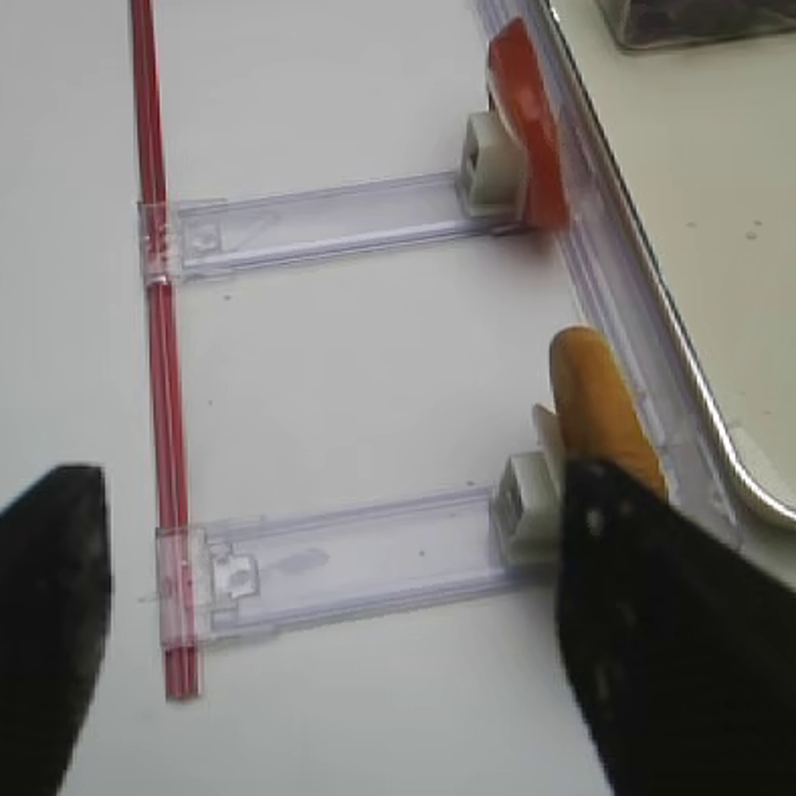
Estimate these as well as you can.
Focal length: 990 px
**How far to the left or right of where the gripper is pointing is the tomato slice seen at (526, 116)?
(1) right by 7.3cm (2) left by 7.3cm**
(1) right by 7.3cm

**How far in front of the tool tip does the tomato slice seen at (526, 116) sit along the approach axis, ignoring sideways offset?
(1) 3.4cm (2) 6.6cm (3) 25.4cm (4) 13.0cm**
(3) 25.4cm

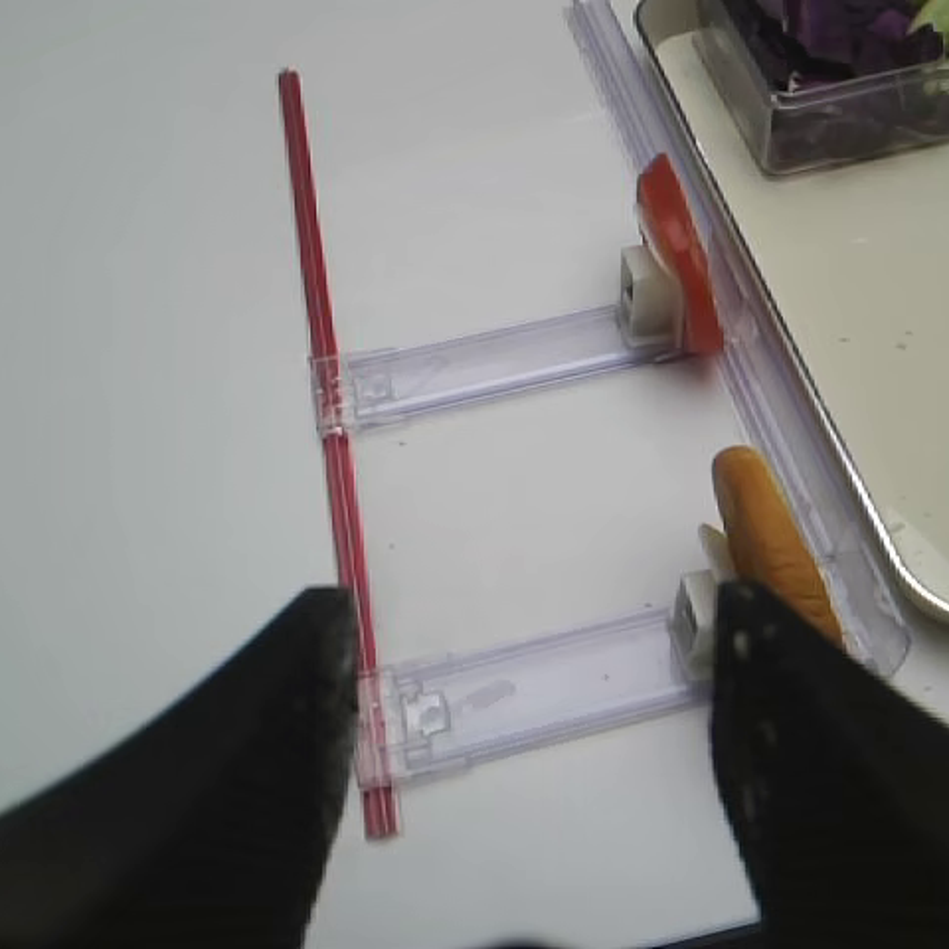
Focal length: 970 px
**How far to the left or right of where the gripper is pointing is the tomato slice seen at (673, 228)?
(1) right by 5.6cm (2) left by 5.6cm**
(1) right by 5.6cm

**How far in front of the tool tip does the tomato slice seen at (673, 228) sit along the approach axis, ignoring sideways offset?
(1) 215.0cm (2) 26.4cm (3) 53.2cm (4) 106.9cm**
(2) 26.4cm

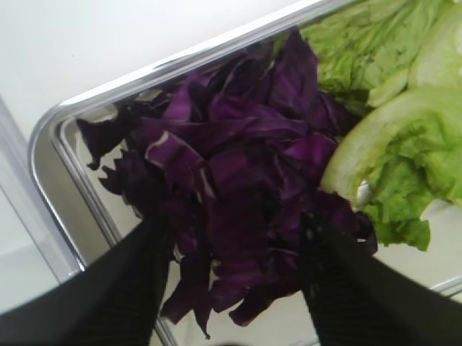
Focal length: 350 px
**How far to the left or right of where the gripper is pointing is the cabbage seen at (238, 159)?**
Right by 0.2cm.

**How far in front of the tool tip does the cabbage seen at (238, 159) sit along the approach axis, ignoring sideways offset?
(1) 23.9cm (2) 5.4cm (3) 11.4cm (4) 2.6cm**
(4) 2.6cm

